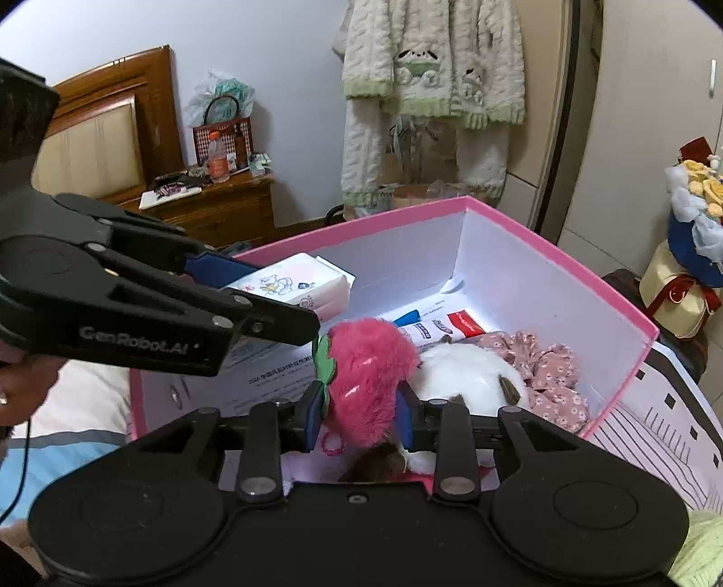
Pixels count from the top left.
Operator: Work out how far the surface at (192, 428) is from the surface at (161, 95). Answer in mm. Return JSON.
Robot: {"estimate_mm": 1408}
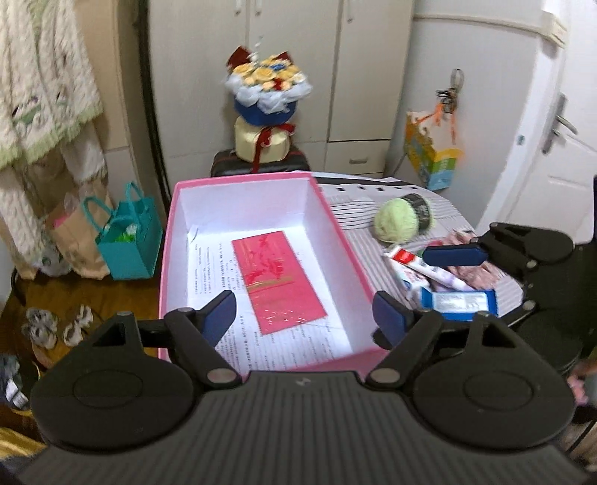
Operator: Work out how far the surface at (211, 248) is from the surface at (510, 157). Answer in mm. Return JSON.
Robot: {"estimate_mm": 853}
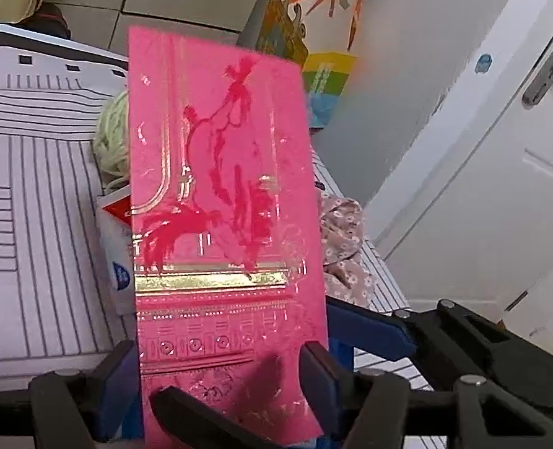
Operator: Work out how far the surface at (215, 399) is from the surface at (493, 88). Answer in mm. Return JSON.
Robot: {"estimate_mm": 742}
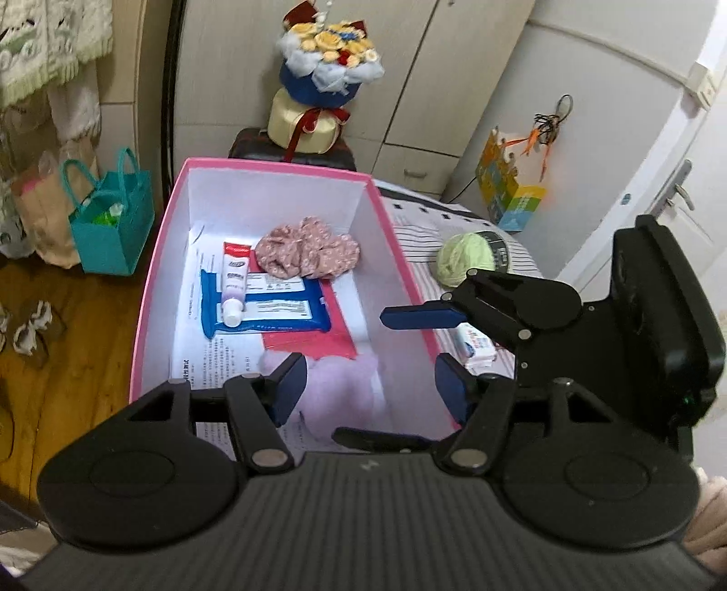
Operator: Work out how far the surface at (429, 175) is from the surface at (393, 33). Answer in mm. Return JSON.
Robot: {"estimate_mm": 605}
